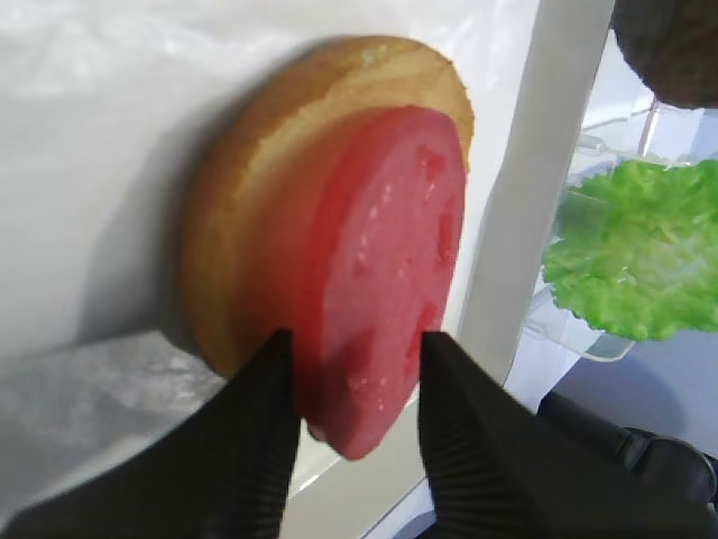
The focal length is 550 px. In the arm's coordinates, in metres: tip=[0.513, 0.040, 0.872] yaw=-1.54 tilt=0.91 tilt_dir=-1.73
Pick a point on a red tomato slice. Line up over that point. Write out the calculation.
Red tomato slice: pixel (385, 229)
Where the gripper would land: (361, 368)
Error right in the image ≈ 0.011 m
Error up in the image ≈ 0.030 m
Image right, in the arm's axes = (cos(yaw), sin(yaw)) = (cos(-1.54), sin(-1.54)) = (0.031, -1.000)
Image up, in the arm's axes = (-sin(yaw), cos(yaw)) = (1.000, 0.031)
Move = error right × image right + error up × image up = 0.011 × (0.031, -1.000) + 0.030 × (1.000, 0.031) = (0.030, -0.010) m
New position = tip + move = (0.513, 0.040) + (0.030, -0.010) = (0.543, 0.030) m
Length of the move = √(0.030² + (-0.010)²) = 0.032 m
Lined up before the move (within 0.02 m)? 0.032 ≥ 0.02, so no
